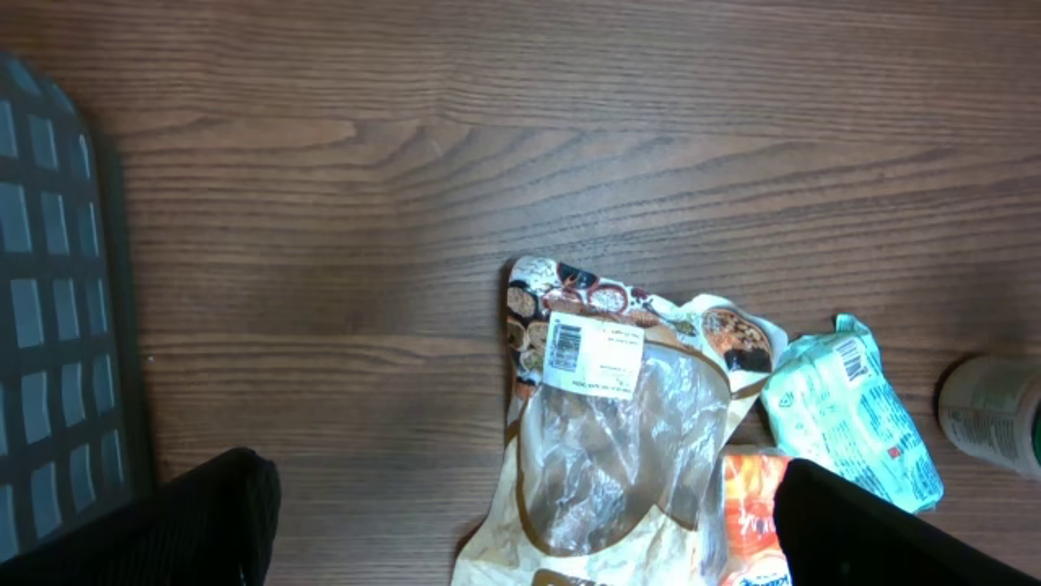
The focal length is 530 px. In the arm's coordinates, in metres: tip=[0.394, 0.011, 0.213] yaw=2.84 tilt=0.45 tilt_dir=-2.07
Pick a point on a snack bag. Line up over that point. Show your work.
Snack bag: pixel (635, 365)
Where the gripper would land: (485, 346)
Offset right in the picture ≈ 0.075 m
Offset up in the picture ≈ -0.004 m
Picture right, in the arm's axes = (cos(yaw), sin(yaw)) = (cos(2.84), sin(2.84)) = (-0.955, 0.297)
Picture up, in the arm's axes = (-sin(yaw), cos(yaw)) = (-0.297, -0.955)
Move = offset right × picture right + offset up × picture up = 0.075 × (-0.955, 0.297) + (-0.004) × (-0.297, -0.955) = (-0.070, 0.026) m
New position = tip + move = (0.394, 0.011) + (-0.070, 0.026) = (0.324, 0.037) m
Length of the move = √((-0.070)² + 0.026²) = 0.075 m
Already lined up (within 0.02 m)? 0.075 ≥ 0.02, so no
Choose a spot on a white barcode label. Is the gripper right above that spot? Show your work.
White barcode label: pixel (594, 349)
Where the gripper would land: (485, 346)
Offset right in the picture ≈ 0.053 m
Offset up in the picture ≈ 0.004 m
Picture right, in the arm's axes = (cos(yaw), sin(yaw)) = (cos(2.84), sin(2.84)) = (-0.955, 0.297)
Picture up, in the arm's axes = (-sin(yaw), cos(yaw)) = (-0.297, -0.955)
Move = offset right × picture right + offset up × picture up = 0.053 × (-0.955, 0.297) + 0.004 × (-0.297, -0.955) = (-0.052, 0.012) m
New position = tip + move = (0.394, 0.011) + (-0.052, 0.012) = (0.342, 0.023) m
Length of the move = √((-0.052)² + 0.012²) = 0.053 m
Lined up (within 0.02 m)? 0.053 ≥ 0.02, so no
